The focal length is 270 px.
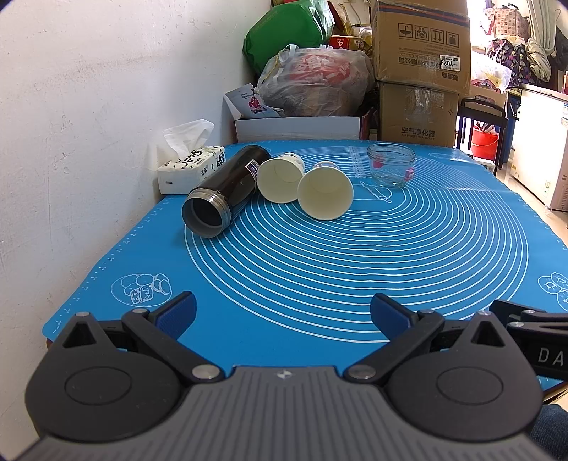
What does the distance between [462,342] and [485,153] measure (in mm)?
2530

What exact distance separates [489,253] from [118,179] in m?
0.53

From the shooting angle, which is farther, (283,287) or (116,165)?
(116,165)

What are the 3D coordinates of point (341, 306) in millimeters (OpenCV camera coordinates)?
(49, 64, 217)

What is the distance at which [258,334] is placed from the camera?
0.20 meters

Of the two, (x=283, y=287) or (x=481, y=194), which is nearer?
(x=283, y=287)

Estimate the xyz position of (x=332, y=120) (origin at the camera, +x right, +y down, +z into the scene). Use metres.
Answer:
(0.131, -0.304, 0.667)

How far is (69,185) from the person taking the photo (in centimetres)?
25.5

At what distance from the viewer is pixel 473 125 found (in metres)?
1.65

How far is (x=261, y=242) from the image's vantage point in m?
0.31

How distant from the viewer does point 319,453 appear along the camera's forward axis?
36mm

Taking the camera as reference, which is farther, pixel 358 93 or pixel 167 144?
pixel 358 93

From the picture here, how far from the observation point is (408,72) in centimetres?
53.0

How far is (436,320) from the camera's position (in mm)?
82

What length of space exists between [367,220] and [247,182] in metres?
0.17

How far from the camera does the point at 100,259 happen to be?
296 millimetres

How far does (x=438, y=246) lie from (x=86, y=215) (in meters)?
0.45
